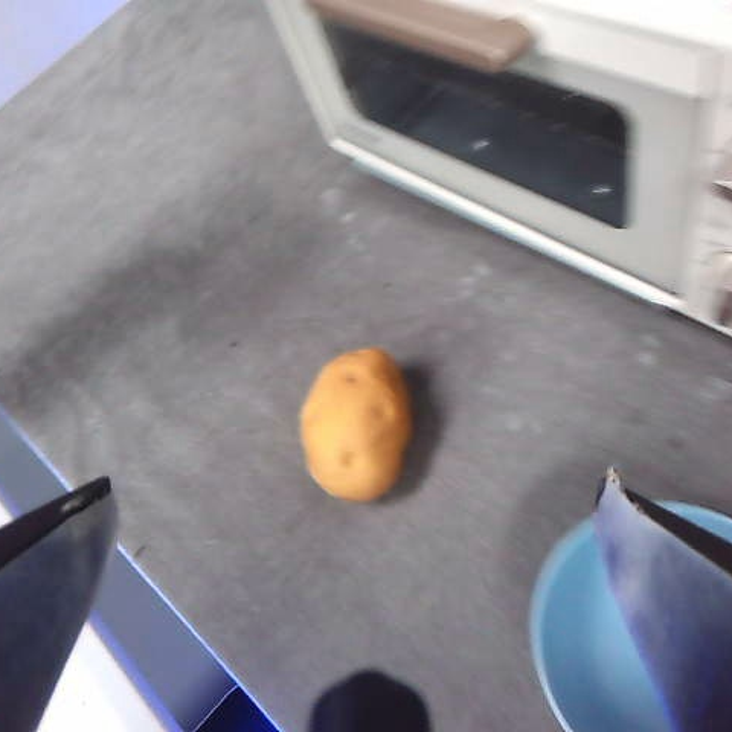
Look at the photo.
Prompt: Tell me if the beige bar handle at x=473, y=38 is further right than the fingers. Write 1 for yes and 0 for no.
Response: 1

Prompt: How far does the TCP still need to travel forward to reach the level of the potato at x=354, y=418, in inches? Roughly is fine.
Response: 9 in more.

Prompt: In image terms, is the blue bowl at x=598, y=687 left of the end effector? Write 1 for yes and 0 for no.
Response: 0

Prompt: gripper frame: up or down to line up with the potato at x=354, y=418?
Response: To aim directly at the potato at x=354, y=418, the end effector must shift, in its own frame, down.

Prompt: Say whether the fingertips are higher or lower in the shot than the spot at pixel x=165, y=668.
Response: The fingertips are higher in the shot.

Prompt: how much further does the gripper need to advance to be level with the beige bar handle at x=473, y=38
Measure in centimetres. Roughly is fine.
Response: About 22 cm along the axis.

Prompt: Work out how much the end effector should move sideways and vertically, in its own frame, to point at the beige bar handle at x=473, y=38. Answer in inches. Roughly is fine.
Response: It's 2 in to the right and 4 in up.

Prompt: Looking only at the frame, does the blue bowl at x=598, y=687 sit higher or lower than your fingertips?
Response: In the frame, the blue bowl at x=598, y=687 appears lower than the fingertips.

